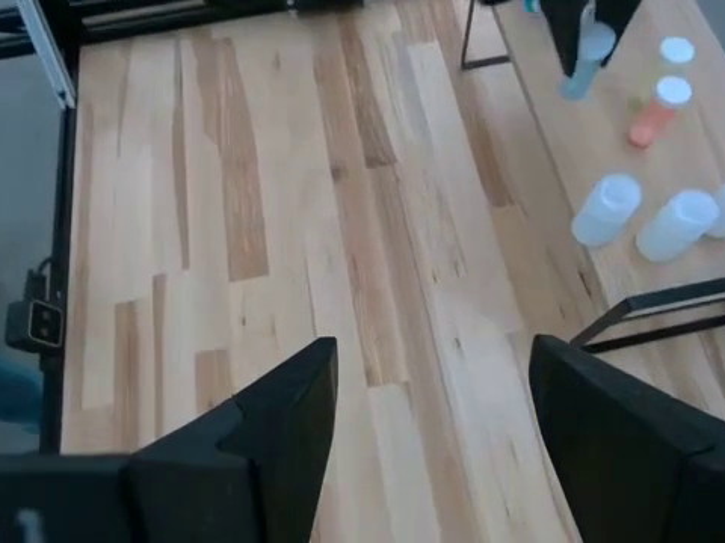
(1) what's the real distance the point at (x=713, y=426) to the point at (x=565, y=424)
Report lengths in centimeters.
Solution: About 2.7 centimeters apart.
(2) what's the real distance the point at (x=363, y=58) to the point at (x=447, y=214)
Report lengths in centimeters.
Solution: About 26.8 centimeters apart.
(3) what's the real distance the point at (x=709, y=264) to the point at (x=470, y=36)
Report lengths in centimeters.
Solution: About 46.1 centimeters apart.
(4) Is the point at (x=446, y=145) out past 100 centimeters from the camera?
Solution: No.
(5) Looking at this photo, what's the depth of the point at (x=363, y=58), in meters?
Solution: Around 0.678 meters.
